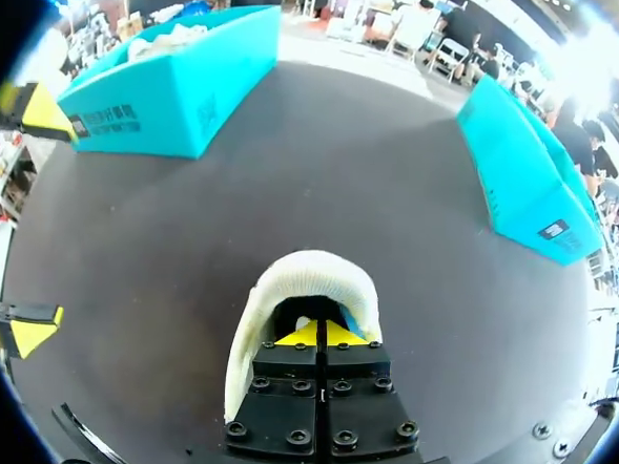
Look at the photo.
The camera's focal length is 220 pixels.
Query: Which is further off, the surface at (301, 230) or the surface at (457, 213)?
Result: The surface at (457, 213)
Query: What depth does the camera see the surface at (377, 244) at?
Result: 21.3 centimetres
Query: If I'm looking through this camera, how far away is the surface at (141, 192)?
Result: 20.9 centimetres
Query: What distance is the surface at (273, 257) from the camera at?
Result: 19.6 centimetres
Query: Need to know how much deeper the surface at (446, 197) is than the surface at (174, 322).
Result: 9.4 centimetres
